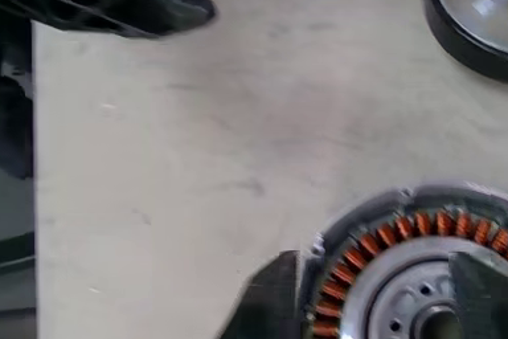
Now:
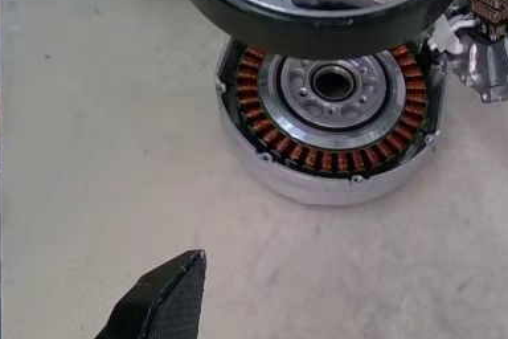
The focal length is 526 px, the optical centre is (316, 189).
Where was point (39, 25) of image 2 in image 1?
[80, 233]
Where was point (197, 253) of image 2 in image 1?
on the gripper
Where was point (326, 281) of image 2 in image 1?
out of view
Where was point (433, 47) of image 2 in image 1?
out of view
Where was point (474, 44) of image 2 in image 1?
out of view
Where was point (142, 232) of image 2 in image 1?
out of view
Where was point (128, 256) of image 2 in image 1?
out of view
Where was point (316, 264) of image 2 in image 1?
out of view
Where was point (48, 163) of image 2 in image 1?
out of view
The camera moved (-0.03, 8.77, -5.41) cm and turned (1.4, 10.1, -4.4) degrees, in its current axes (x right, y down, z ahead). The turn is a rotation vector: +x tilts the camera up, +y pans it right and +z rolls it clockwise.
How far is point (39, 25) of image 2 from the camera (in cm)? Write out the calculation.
Same point in image 1: (80, 233)
Lens distortion: small
Without the rotation = (80, 233) rotated by (-1.4, -10.1, 4.4) degrees = (-47, 227)
Disparity in y = 227 - 25 = 202 px
Pixels from centre = 227 - 189 = 38 px
Depth = (focal length × move down - pixels from centre × move ahead) / disparity = (526 × 8.77 - 38 × (-5.41)) / 202 = (4613.02 - (-205.58)) / 202 = 4818.6 / 202 = 23.9 cm
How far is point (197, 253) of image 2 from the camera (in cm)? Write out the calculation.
Same point in image 1: it moves with the camera, so can't triangulate
Estimated depth ≈ 10.3 cm
